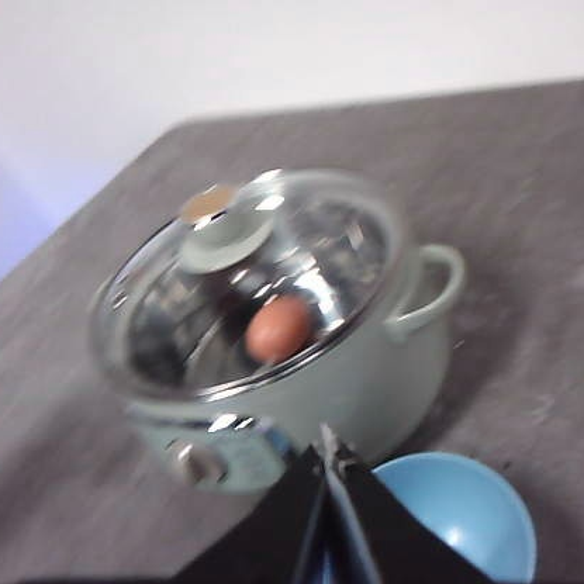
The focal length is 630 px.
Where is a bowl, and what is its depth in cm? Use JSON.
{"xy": [466, 514], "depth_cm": 38.6}
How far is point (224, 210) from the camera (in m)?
0.406
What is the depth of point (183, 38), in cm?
95.0
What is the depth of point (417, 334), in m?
0.410
